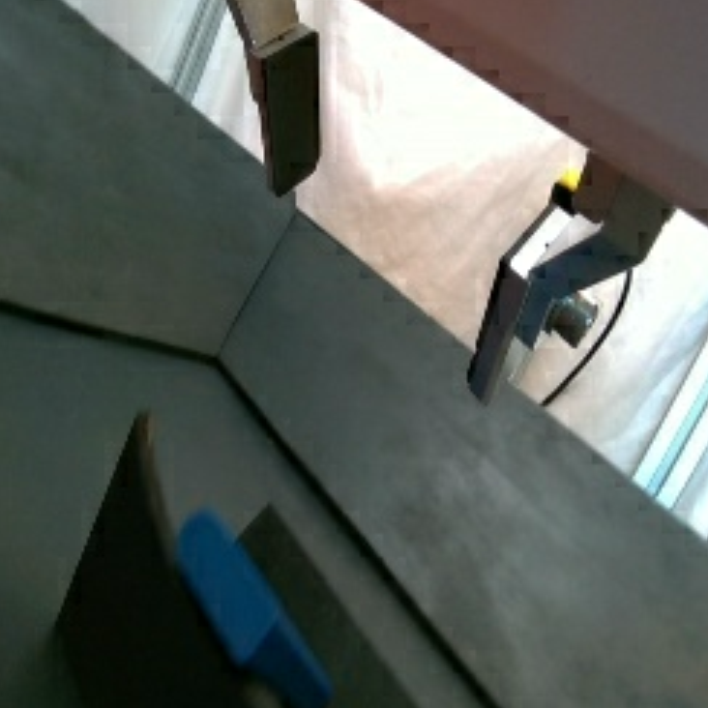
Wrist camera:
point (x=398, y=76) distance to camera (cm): 64.4
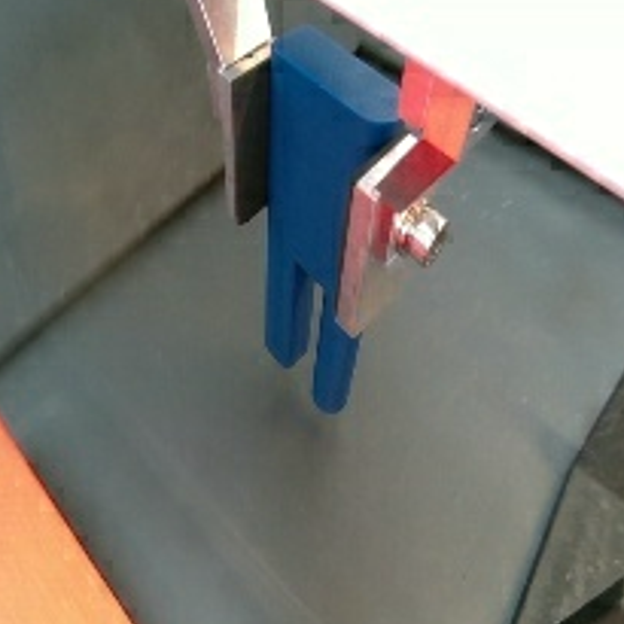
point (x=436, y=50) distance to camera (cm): 8.2
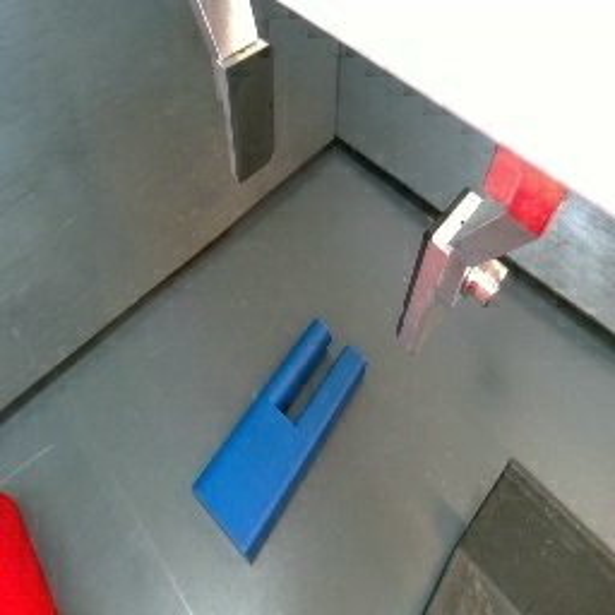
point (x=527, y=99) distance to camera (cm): 6.5
